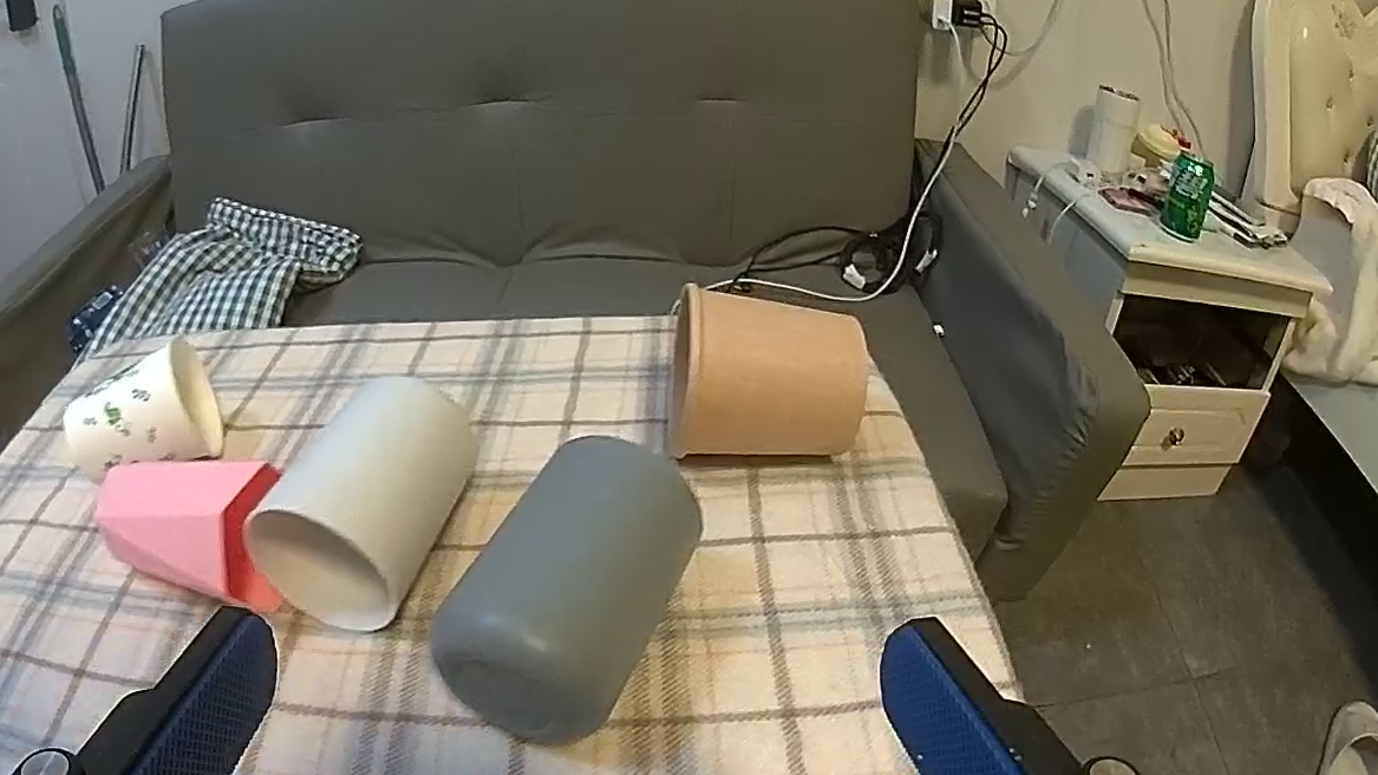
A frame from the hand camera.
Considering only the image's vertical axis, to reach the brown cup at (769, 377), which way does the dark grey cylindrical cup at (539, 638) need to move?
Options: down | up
up
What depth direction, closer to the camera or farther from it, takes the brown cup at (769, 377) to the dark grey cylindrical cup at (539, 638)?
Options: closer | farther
closer
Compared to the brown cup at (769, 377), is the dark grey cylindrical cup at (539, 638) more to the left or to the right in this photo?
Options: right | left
left
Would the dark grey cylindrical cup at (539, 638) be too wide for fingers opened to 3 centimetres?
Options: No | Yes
Yes
